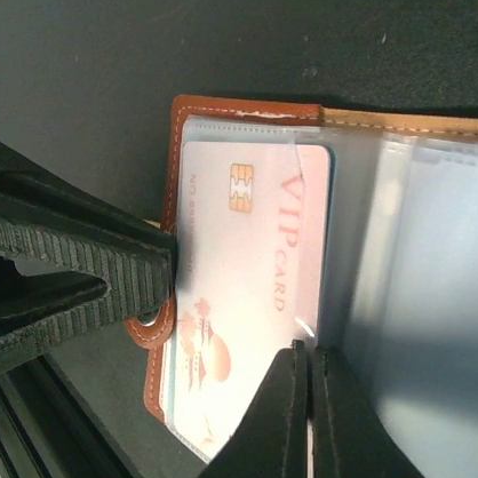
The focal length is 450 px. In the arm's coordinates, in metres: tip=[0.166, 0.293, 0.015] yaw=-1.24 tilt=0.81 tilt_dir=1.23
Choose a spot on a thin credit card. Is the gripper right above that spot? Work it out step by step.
Thin credit card: at (251, 225)
Spot straight below the gripper: (309, 372)
Error right in the image ≈ -0.016 m
Error up in the image ≈ 0.032 m
Image right, in the arm's axes = (cos(yaw), sin(yaw)) = (cos(-1.24), sin(-1.24)) = (0.325, -0.946)
Image up, in the arm's axes = (-sin(yaw), cos(yaw)) = (0.946, 0.325)
Move = error right × image right + error up × image up = -0.016 × (0.325, -0.946) + 0.032 × (0.946, 0.325) = (0.025, 0.026) m
Target = tip + move = (0.166, 0.293) + (0.025, 0.026) = (0.191, 0.319) m
Distance to move = √(0.025² + 0.026²) = 0.036 m
Lined up (within 0.02 m)? 0.036 ≥ 0.02, so no
